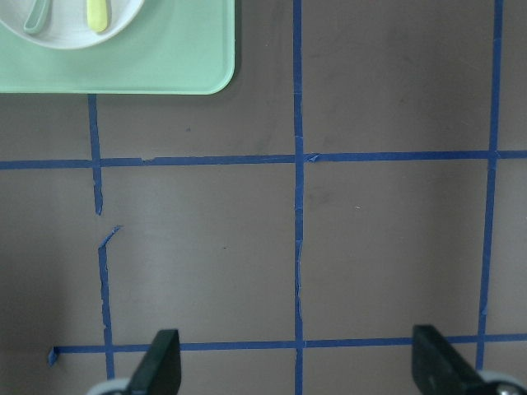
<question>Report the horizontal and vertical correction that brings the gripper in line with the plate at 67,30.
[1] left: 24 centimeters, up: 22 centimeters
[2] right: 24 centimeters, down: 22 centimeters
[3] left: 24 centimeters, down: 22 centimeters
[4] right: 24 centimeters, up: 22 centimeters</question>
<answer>1</answer>
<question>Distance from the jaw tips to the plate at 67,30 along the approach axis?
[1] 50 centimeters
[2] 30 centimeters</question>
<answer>2</answer>
